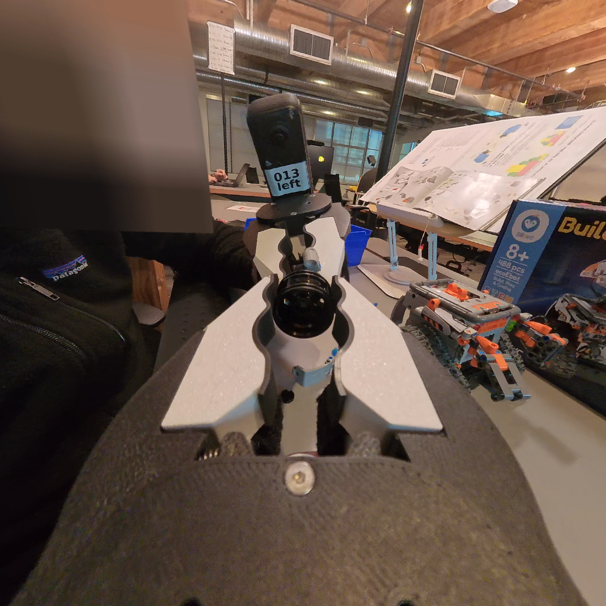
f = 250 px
distant one of the black wheel @ <303, 313>, the surface at <88, 306>	The surface at <88, 306>.
the surface at <377, 22> distance from viewpoint	395.9 centimetres.
the surface at <463, 54> distance from lens	455.6 centimetres.
3D distance between the surface at <88, 306> and the black wheel @ <303, 313>	25.9 centimetres.
depth at the surface at <510, 144>	50.3 centimetres.
depth of the surface at <186, 331>	34.7 centimetres.
distance camera to the surface at <473, 358>	24.5 centimetres.
